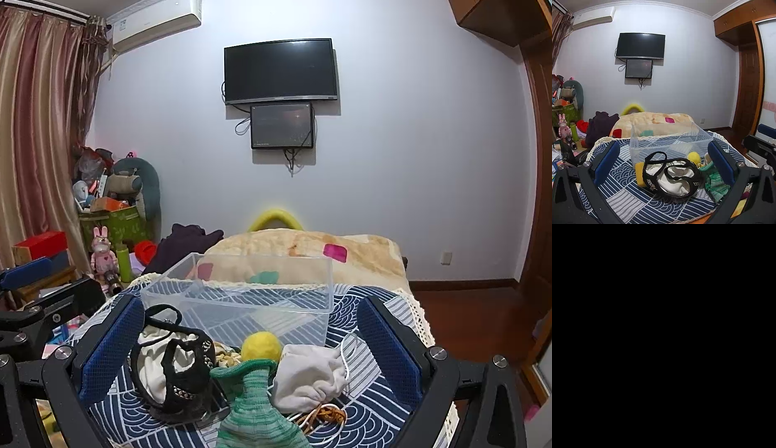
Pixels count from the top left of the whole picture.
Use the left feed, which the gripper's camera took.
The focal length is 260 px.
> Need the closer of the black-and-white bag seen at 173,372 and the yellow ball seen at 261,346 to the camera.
It looks like the black-and-white bag is nearer.
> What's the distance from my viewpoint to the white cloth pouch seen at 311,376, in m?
Looks like 0.202 m.
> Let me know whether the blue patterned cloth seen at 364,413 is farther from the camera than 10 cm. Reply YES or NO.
YES.
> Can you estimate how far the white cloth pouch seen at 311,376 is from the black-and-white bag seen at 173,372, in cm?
My estimate is 12.4 cm.
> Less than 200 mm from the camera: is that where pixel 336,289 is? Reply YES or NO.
NO.
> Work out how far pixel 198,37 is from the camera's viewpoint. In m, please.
1.474 m or so.
